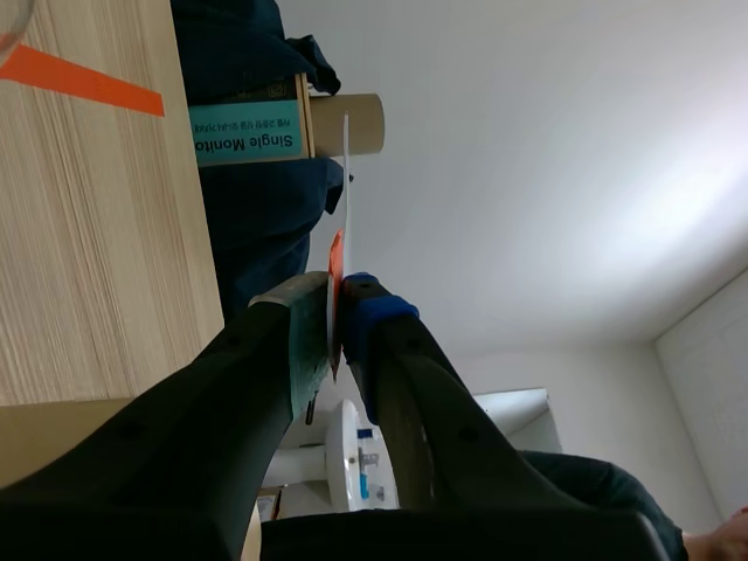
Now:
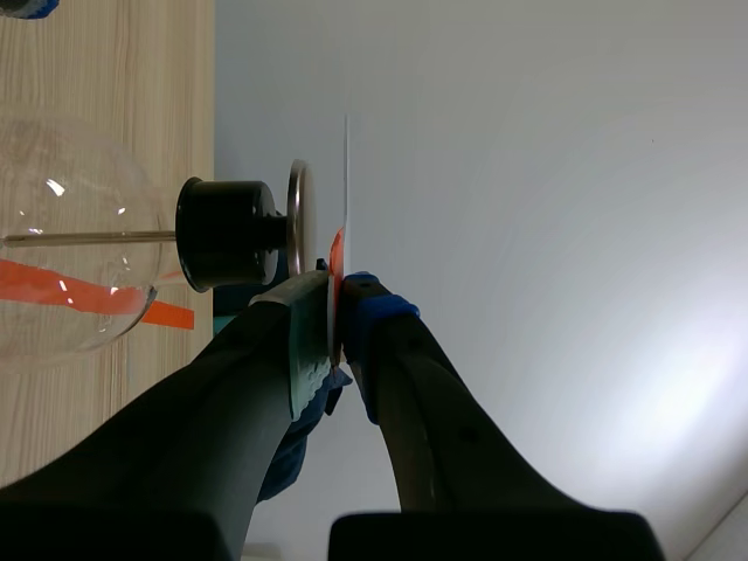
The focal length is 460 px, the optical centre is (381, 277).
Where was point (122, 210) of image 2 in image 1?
out of view
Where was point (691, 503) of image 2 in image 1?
[674, 292]
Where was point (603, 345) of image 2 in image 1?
[621, 139]
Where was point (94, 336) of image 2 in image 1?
[24, 111]
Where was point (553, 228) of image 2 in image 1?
out of view
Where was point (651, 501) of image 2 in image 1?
[638, 292]
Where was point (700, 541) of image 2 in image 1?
[674, 323]
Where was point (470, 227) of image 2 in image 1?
out of view
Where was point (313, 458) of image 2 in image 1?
[321, 259]
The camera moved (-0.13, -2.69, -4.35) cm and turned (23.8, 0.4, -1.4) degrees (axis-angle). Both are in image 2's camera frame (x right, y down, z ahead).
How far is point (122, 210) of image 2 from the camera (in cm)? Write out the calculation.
Match in image 1: out of view, so can't triangulate
Depth: about 33.5 cm
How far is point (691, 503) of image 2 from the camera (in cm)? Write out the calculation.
Match in image 1: (674, 292)
Lens distortion: small
Without the rotation = (674, 292) rotated by (-23.8, -0.4, 1.4) degrees = (699, 506)
Shift in x = 699 - 691 = 8 px, too small to triangulate
Depth: about 184.7 cm
